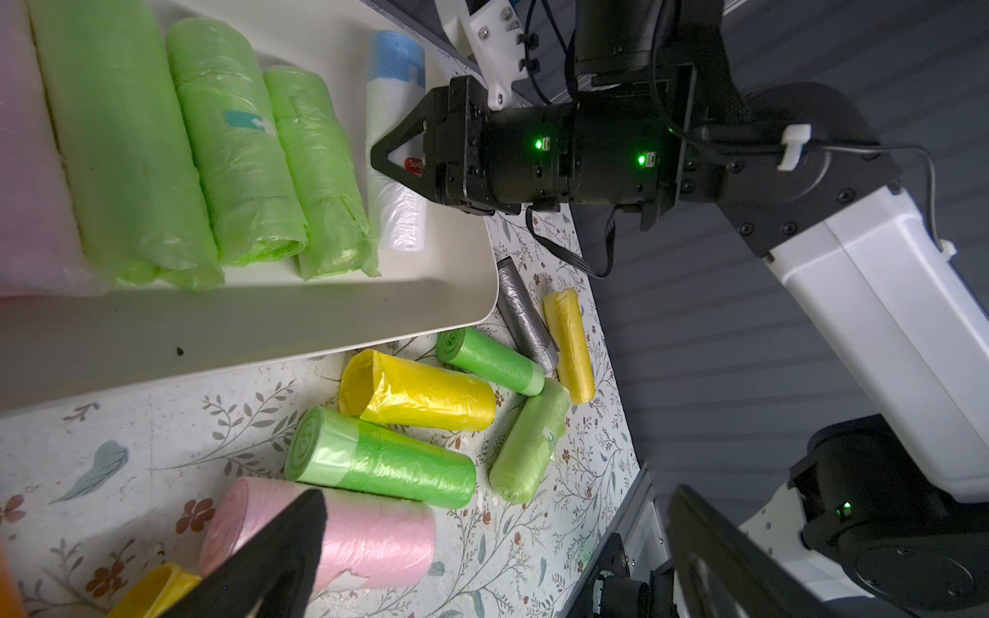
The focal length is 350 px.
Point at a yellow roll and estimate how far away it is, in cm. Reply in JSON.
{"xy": [393, 391], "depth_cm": 25.0}
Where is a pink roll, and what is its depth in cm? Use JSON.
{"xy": [379, 537], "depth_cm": 21.9}
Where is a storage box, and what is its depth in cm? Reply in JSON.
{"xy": [108, 329], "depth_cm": 17.9}
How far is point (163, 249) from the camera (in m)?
0.168
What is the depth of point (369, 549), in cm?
21.2
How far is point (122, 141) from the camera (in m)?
0.164
